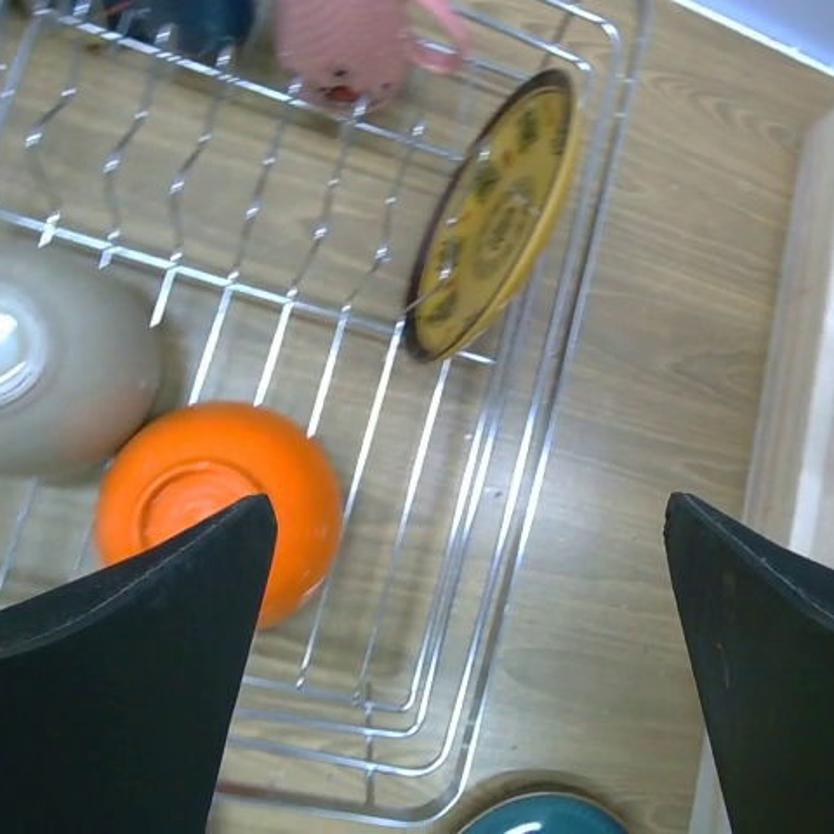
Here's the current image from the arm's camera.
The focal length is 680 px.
Before grasping, the arm should get the orange bowl at <205, 456> into the image centre. Should the camera yaw right or left?
a. right
b. left
b.
To push the orange bowl at <205, 456> off the nearer of the photo's left and right edges, which side of it do I poke, right or left?
a. right
b. left
a.
Which side edge of the frame is the dish rack at <264, 218> farthest from: left or right?
a. left
b. right
b.
From which side should air be blown at the dish rack at <264, 218> to move it away from the photo's middle, left or right?
a. left
b. right
b.
